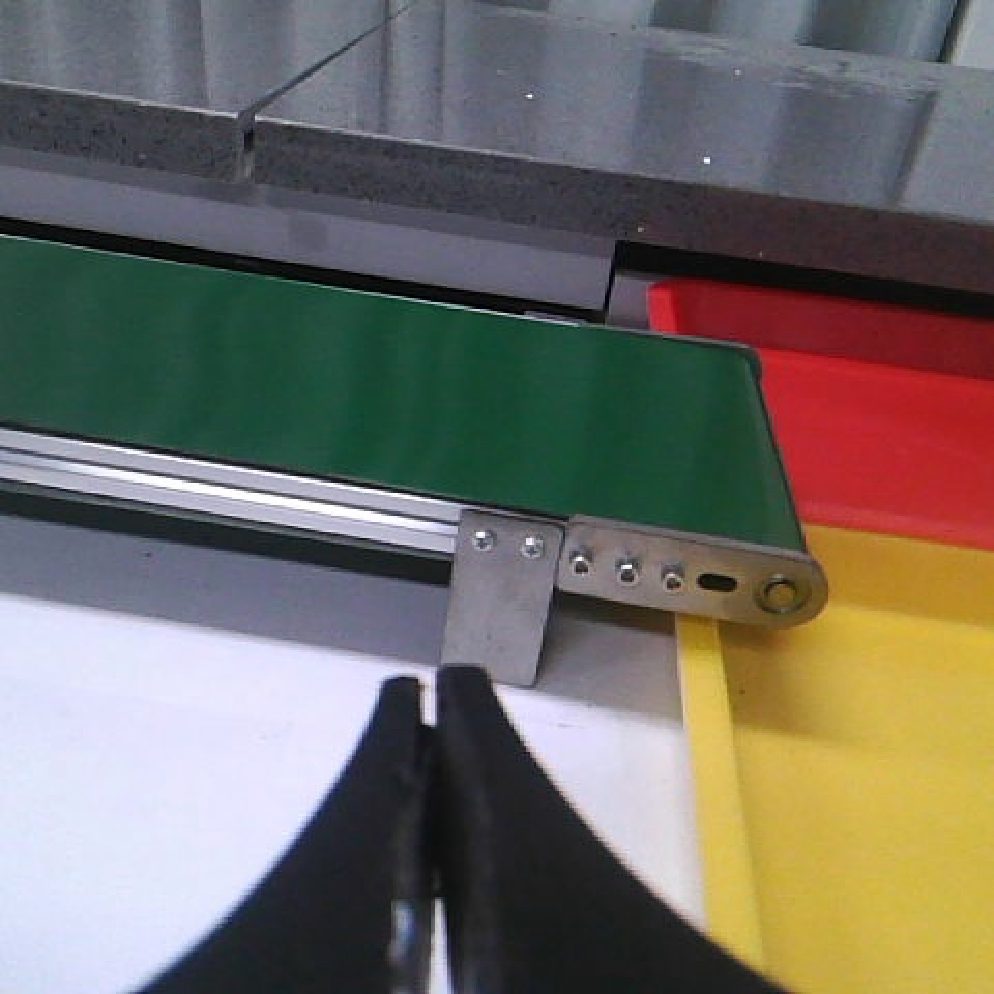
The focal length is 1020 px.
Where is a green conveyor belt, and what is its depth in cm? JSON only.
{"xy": [464, 404], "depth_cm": 37.4}
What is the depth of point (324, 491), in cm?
32.5
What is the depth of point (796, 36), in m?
1.104
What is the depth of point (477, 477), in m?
0.334
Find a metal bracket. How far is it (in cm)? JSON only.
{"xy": [502, 589], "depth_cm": 33.1}
